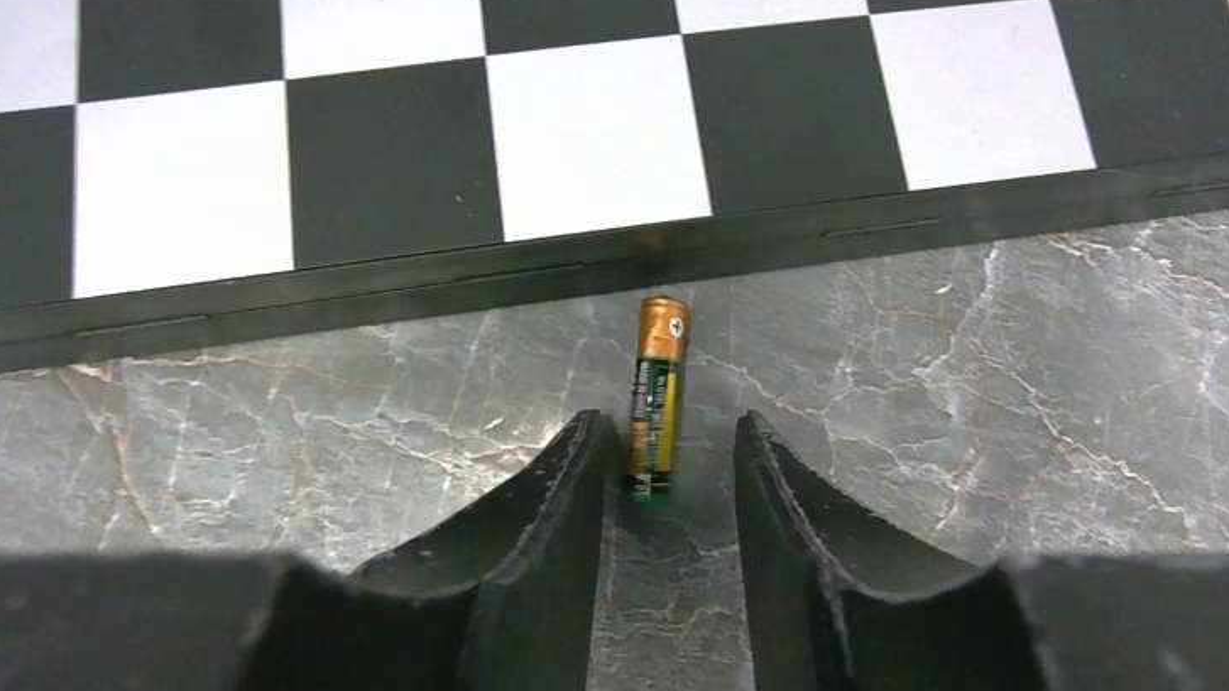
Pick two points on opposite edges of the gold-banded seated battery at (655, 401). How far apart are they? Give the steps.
Actual size ≈ 4.2 cm
Endpoints: (644, 501), (667, 298)
Size in the image = √((667 − 644)² + (501 − 298)²) = 204 px
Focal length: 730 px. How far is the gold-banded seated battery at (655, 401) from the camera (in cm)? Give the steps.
Depth = focal length × actual size ÷ size in the image = 730 × 4.2 ÷ 204 = 15.0 cm
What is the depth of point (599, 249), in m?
0.134
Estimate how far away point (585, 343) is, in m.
0.158
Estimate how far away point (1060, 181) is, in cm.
13.5
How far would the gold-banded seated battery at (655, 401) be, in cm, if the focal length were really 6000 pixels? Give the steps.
Depth = focal length × actual size ÷ size in the image = 6000 × 4.2 ÷ 204 = 123.5 cm
